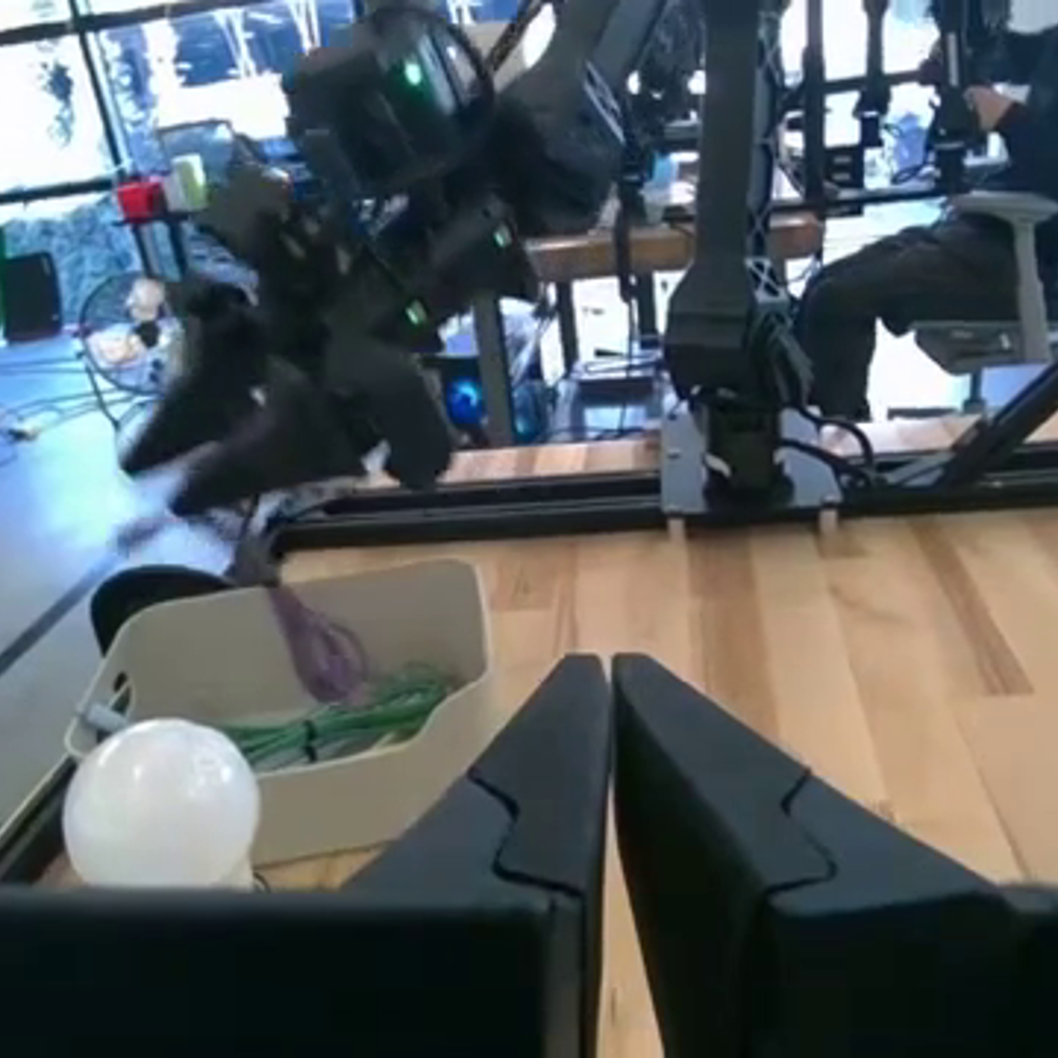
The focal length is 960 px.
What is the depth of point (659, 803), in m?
0.081
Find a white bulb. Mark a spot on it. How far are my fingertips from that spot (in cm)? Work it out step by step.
Where the fingertips would meet: at (612, 704), depth ~ 11.0 cm
White bulb: at (160, 812), depth ~ 28.2 cm
Forward = object depth - fingertip depth = 28.2 - 11.0 = 17.2 cm
Right of the fingertips ~ -11.8 cm
Down from the fingertips ~ 6.2 cm
Total distance = sqrt(forward**2 + right**2 + down**2) = sqrt(17.2**2 + (-11.8)**2 + 6.2**2) = 21.8 cm
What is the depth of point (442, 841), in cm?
6.4
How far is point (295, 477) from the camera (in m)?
0.396
